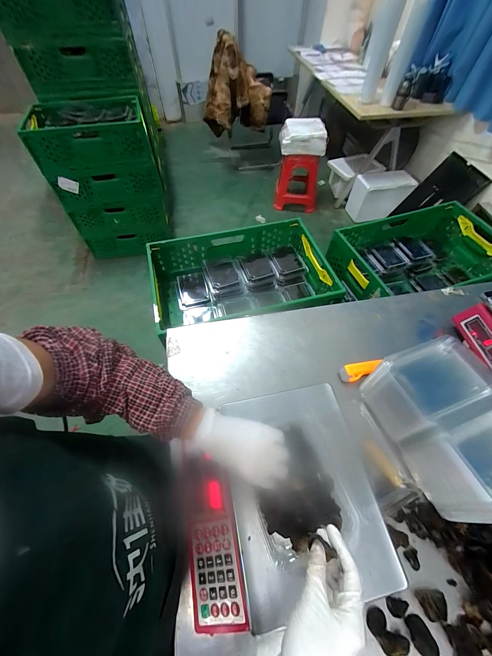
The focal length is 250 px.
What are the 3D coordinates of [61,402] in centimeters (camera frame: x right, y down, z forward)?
(-23.6, 9.5, 32.4)

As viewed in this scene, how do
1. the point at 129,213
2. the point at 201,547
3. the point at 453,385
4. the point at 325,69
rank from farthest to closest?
the point at 325,69
the point at 129,213
the point at 453,385
the point at 201,547

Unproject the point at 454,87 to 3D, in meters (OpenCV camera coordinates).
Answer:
(1.372, -1.585, 1.674)

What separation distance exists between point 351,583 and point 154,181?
1.65 metres

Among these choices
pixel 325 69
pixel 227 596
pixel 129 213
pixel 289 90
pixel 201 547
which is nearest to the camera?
pixel 227 596

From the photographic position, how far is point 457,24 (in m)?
1.67

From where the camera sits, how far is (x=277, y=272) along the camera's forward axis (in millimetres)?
972

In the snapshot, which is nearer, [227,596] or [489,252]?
[227,596]

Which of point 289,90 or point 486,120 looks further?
point 289,90

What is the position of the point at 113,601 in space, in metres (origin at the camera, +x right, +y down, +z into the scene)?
(-0.116, 0.239, 0.222)

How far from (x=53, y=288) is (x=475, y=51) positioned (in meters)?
3.13

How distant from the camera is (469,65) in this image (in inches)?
64.38

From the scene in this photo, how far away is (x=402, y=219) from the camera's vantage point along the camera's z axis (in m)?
1.01

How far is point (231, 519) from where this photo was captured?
40.0cm

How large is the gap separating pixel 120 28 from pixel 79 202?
821mm

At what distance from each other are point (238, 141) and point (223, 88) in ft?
1.53

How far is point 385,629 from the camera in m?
0.39

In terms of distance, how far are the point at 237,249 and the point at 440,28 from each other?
232.8cm

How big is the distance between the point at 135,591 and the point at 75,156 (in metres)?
1.60

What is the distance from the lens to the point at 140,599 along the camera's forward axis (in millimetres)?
256

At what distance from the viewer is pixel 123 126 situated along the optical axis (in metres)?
1.12

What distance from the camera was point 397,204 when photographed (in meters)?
1.99

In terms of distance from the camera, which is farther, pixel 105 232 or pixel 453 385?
pixel 105 232
